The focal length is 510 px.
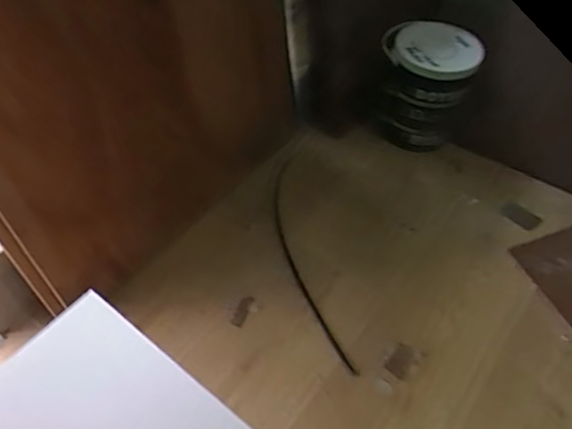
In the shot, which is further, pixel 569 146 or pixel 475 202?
pixel 569 146

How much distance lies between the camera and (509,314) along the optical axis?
887mm

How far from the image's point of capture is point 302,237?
3.171ft

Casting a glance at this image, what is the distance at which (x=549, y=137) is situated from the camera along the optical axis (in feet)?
3.783

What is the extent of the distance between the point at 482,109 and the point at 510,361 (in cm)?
50.7

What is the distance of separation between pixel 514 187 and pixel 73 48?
87.8 centimetres

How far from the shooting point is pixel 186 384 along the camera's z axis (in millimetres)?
383

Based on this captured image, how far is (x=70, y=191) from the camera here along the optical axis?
743 mm

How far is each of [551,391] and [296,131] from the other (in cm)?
68.9

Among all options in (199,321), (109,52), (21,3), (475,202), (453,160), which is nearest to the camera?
(21,3)

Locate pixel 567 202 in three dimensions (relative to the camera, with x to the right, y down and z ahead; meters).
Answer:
(0.569, -0.024, 1.042)

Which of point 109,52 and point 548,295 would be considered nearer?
point 109,52

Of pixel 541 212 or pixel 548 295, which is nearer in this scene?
pixel 548 295

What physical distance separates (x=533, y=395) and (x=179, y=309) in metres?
0.582

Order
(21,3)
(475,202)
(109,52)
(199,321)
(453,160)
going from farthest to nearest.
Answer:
(453,160) → (475,202) → (199,321) → (109,52) → (21,3)

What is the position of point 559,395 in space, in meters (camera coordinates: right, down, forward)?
(0.429, 0.284, 0.806)

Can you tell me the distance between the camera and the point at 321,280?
0.927 m

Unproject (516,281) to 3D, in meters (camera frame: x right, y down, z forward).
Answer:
(0.413, 0.121, 0.922)

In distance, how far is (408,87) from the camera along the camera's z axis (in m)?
1.028

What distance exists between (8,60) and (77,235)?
0.858ft

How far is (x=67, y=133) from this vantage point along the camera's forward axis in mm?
723

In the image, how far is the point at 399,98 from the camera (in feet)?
3.498

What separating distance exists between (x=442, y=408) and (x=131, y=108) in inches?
26.02
